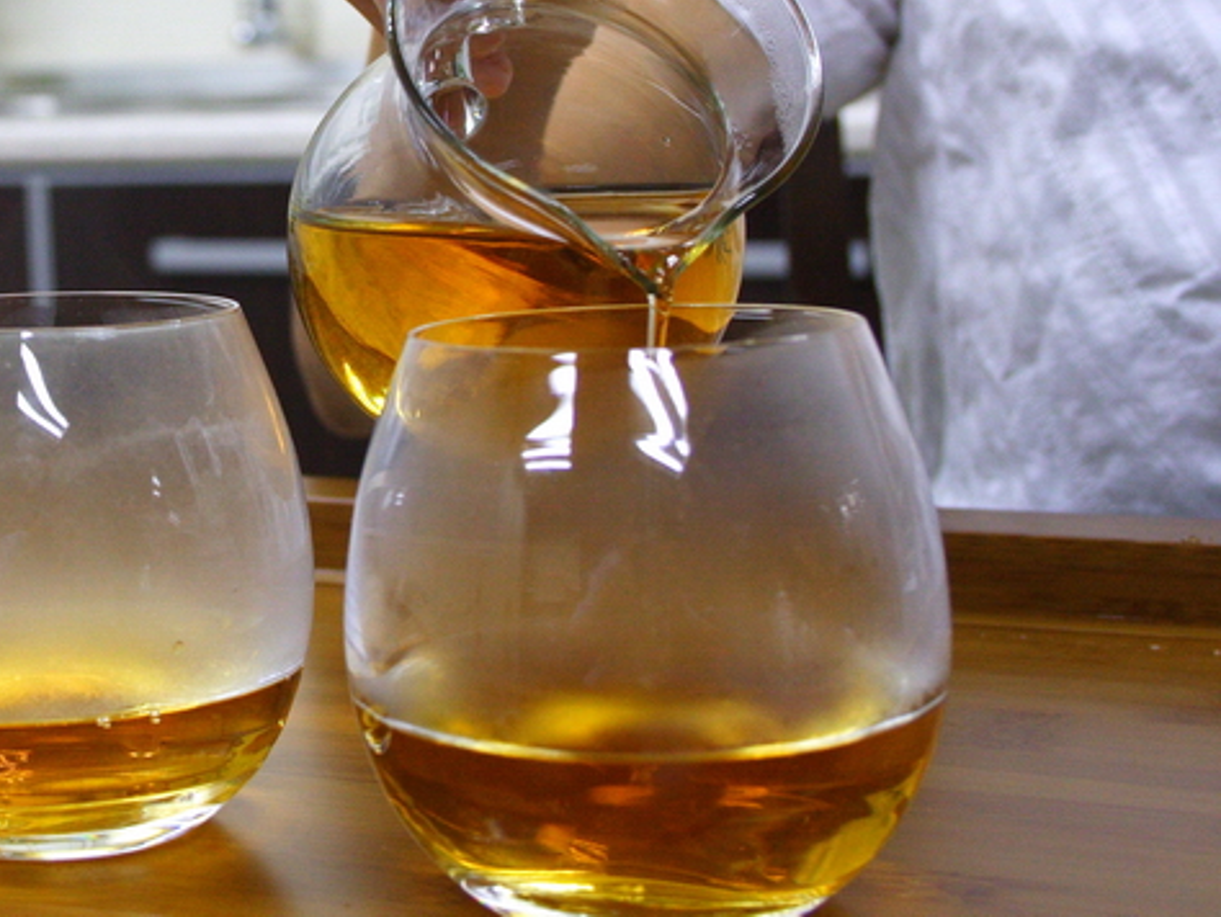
Query: Is the glass pitcher @ [549, 122] nearer than 1300 millimeters to the camera or not?
1. No
2. Yes
Result: 2. Yes
Query: Ranking pixel [835, 418] and pixel [1083, 11] by distance from the camera, which comes out farther?
1. pixel [1083, 11]
2. pixel [835, 418]
Result: 1. pixel [1083, 11]
Query: How far into the scene is the glass tumbler @ [47, 567], counting from the camera?
1. 1486 millimeters
2. 850 millimeters
3. 2599 millimeters
4. 486 millimeters
Result: 4. 486 millimeters
Query: Estimate how far from the lens pixel [1178, 130] is.
1. 430 millimeters
2. 246 millimeters
3. 1312 millimeters
4. 751 millimeters
Result: 4. 751 millimeters
Query: Does pixel [1157, 307] fall at a range of less than 500 millimeters from the camera?
1. No
2. Yes
Result: 1. No
Query: What is the true 3D distance from the glass pitcher @ [549, 122] to the glass tumbler @ [47, 567]?
1. 1048 millimeters
2. 277 millimeters
3. 539 millimeters
4. 143 millimeters
Result: 4. 143 millimeters
